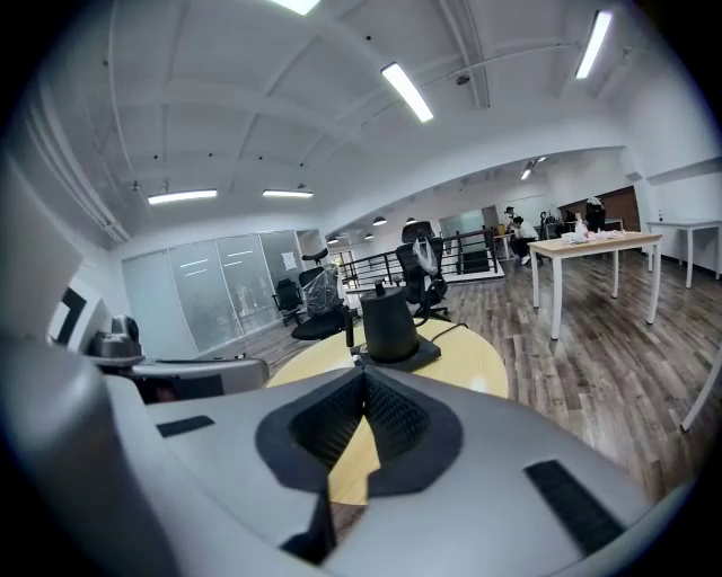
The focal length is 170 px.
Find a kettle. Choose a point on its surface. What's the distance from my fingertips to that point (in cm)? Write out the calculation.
Where the fingertips would meet: pixel (350, 363), depth ≈ 10.7 cm
Kettle: pixel (392, 337), depth ≈ 36.4 cm
Forward = object depth − fingertip depth = 36.4 − 10.7 = 25.7 cm
Right of the fingertips ≈ 7.5 cm
Down from the fingertips ≈ 6.6 cm
Total distance = √(forward² + right² + down²) = √(25.7² + 7.5² + 6.6²) = 27.6 cm
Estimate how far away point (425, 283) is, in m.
1.788
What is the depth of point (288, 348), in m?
2.299
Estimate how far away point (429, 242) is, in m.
1.605
